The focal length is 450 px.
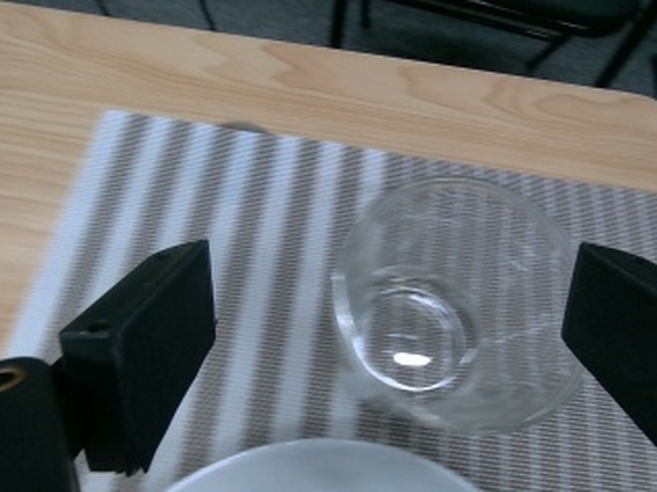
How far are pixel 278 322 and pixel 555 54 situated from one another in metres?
1.153

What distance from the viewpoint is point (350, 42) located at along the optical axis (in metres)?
1.041

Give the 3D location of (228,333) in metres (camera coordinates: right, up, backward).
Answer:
(-0.044, -0.038, -0.197)

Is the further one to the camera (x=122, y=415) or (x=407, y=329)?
(x=407, y=329)

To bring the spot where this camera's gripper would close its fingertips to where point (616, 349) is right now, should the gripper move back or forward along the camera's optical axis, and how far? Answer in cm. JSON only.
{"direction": "back", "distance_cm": 3.0}

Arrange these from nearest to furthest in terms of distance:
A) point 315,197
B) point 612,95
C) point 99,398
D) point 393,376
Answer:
1. point 99,398
2. point 393,376
3. point 315,197
4. point 612,95

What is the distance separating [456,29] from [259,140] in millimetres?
1026

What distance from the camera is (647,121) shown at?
0.252 metres

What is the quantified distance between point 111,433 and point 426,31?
1172 millimetres

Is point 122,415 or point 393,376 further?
point 393,376

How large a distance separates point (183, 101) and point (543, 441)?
0.240 m

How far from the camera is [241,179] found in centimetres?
22.6

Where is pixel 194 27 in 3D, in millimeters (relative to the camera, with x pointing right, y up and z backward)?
(-313, 511, -1047)

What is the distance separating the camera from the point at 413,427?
185mm

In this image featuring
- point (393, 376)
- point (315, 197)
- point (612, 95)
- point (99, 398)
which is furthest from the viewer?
point (612, 95)

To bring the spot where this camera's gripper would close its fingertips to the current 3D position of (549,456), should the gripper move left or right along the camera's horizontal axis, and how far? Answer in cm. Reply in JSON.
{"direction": "right", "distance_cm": 8.0}

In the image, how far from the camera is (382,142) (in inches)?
9.36

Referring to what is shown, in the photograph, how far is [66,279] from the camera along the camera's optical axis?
0.203m

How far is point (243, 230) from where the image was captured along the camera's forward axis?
21.5 cm

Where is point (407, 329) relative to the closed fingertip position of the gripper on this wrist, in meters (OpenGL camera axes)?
(0.022, -0.028, -0.082)

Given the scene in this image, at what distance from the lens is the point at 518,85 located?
0.258 meters

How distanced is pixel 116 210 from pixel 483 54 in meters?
1.057

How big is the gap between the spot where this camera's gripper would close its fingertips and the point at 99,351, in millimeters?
66

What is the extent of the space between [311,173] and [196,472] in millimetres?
144

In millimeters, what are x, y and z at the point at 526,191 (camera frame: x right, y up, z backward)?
(105, 29, -231)

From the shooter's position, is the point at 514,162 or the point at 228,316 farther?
the point at 514,162

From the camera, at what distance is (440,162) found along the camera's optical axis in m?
0.235
